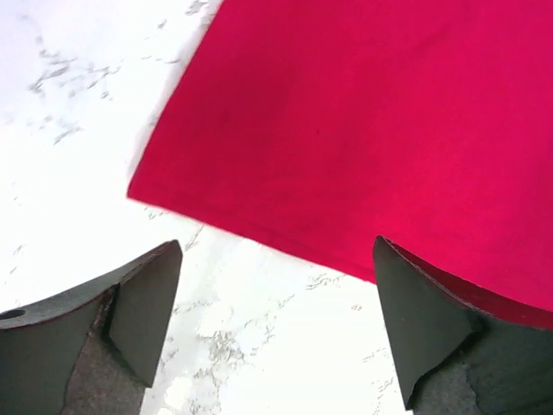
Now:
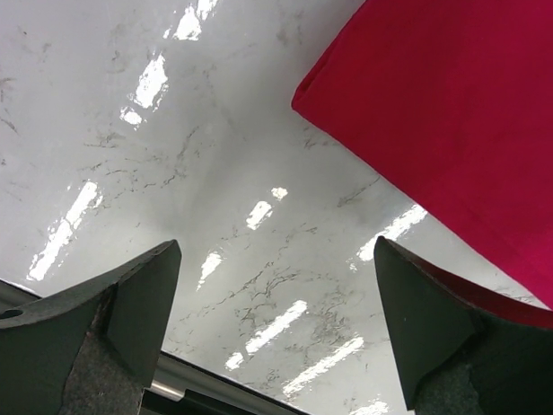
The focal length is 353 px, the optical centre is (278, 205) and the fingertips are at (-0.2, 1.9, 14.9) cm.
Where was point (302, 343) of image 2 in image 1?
[205, 366]
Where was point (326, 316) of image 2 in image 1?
[214, 336]
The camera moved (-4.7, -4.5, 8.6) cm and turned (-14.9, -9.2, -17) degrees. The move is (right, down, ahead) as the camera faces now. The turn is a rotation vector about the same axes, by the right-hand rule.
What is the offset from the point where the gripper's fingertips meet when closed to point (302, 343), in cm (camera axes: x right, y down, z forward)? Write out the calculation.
Match in image 1: (205, 366)
Lens distortion: small
Without the rotation = (205, 366) rotated by (14.9, 9.2, 17) degrees = (239, 246)
Parallax in y = 246 − 343 = -97 px
Pixels from centre = 246 − 205 = 41 px
Depth = (focal length × move down − pixels from centre × move ahead) / parallax = (353 × (-4.5) − 41 × 8.6) / (-97) = (-1588.5 − 352.6) / (-97) = -1941.1 / (-97) = 20.0 cm
Right of the camera = (x − centre x) × depth / focal length = (302 − 278) × 20.0 / 353 = 1.4 cm
Down from the camera = (y − centre y) × depth / focal length = (343 − 205) × 20.0 / 353 = 7.8 cm
From the fingertips = (right, down, depth) − fingertips = (1.4, 7.8, 20.0) − (-0.2, 1.9, 14.9) = (1.6, 5.9, 5.1) cm
Between the fingers? no
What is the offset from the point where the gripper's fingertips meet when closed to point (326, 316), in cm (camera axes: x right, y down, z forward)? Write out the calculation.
Match in image 1: (214, 336)
Lens distortion: small
Without the rotation = (214, 336) rotated by (14.9, 9.2, 17) degrees = (253, 224)
Parallax in y = 224 − 316 = -92 px
Pixels from centre = 224 − 205 = 19 px
Depth = (focal length × move down − pixels from centre × move ahead) / parallax = (353 × (-4.5) − 19 × 8.6) / (-92) = (-1588.5 − 163.4) / (-92) = -1751.9 / (-92) = 19.0 cm
Right of the camera = (x − centre x) × depth / focal length = (326 − 278) × 19.0 / 353 = 2.6 cm
Down from the camera = (y − centre y) × depth / focal length = (316 − 205) × 19.0 / 353 = 6.0 cm
From the fingertips = (right, down, depth) − fingertips = (2.6, 6.0, 19.0) − (-0.2, 1.9, 14.9) = (2.8, 4.1, 4.1) cm
Between the fingers? no
